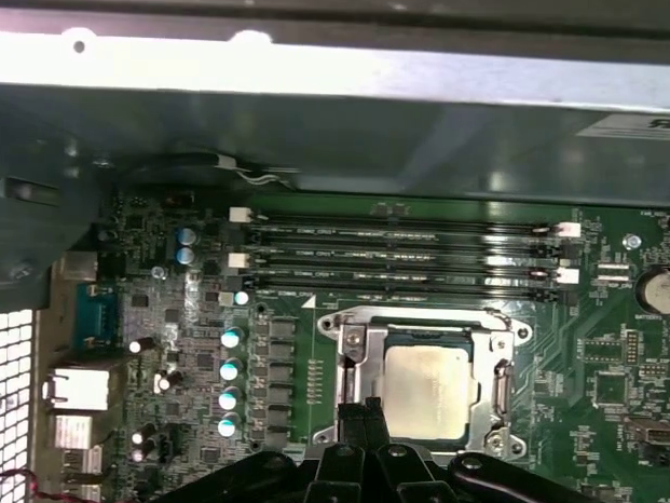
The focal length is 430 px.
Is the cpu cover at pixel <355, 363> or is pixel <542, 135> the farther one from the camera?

cpu cover at pixel <355, 363>

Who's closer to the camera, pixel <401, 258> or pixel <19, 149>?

pixel <19, 149>

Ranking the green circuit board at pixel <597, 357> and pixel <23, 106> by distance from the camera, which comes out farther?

green circuit board at pixel <597, 357>

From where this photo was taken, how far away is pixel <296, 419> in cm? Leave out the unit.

20.5

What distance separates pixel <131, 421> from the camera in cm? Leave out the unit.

20.4

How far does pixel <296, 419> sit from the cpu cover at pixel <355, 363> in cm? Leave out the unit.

4.0

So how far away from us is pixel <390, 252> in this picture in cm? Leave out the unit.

20.4

